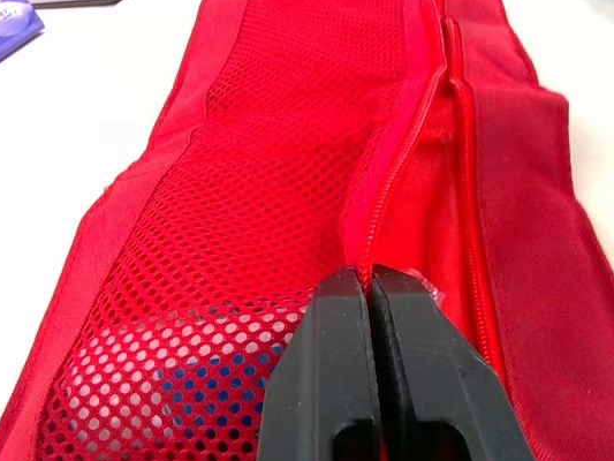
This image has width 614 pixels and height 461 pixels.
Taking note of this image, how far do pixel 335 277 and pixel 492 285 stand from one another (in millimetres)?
51

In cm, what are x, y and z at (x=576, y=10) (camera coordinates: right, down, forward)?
(13.1, -10.6, 21.3)

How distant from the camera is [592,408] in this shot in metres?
0.095

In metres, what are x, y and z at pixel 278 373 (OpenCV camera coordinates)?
(-0.004, 0.020, 0.064)

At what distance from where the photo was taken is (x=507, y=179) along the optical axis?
0.138m

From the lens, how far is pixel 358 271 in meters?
0.093

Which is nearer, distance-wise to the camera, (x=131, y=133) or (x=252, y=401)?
(x=252, y=401)

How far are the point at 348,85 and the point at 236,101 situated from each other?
0.160ft

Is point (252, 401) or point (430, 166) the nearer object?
point (252, 401)

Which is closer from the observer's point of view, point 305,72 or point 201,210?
point 201,210

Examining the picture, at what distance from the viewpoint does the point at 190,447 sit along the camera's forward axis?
92 mm

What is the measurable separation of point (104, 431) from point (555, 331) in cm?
10.7

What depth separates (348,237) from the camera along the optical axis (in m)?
0.110

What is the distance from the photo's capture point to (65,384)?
106mm

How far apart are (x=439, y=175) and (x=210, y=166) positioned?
0.250 feet

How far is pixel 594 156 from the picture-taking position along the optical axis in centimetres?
14.7

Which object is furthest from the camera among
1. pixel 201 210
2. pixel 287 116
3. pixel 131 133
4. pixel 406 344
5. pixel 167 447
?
pixel 131 133

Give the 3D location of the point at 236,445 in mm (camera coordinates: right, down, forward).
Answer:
(-14, 44, 91)

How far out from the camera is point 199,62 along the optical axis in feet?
0.762

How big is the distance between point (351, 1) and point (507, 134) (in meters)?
0.118

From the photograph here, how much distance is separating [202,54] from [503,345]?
20.3cm

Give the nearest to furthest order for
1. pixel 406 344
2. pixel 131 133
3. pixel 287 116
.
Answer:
pixel 406 344 → pixel 287 116 → pixel 131 133

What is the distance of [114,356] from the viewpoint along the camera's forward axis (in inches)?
4.17
